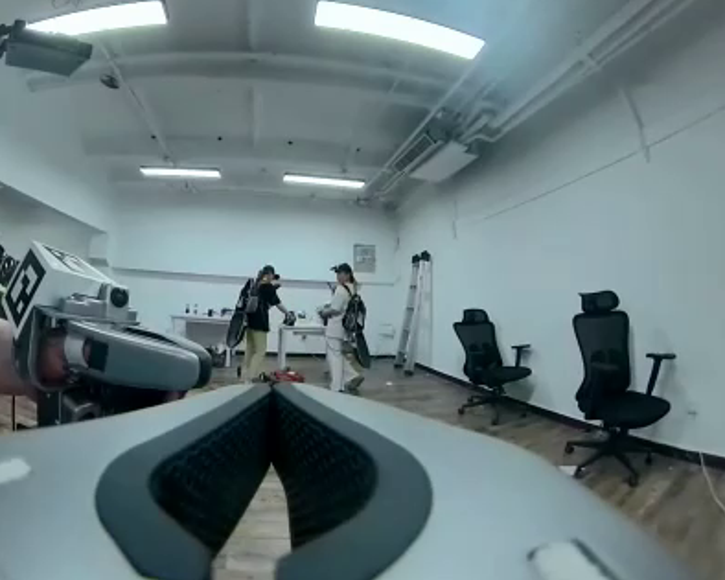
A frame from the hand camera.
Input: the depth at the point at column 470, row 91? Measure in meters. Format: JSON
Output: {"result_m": 2.65}
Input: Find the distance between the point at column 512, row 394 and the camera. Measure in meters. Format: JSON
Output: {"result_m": 2.95}
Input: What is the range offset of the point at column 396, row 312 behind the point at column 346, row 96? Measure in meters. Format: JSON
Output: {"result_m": 2.71}
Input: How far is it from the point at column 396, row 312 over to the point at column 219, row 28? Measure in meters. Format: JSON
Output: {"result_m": 5.10}
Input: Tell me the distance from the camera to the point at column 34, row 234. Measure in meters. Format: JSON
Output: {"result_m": 2.29}
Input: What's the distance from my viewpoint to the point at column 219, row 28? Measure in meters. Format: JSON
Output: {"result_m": 1.64}
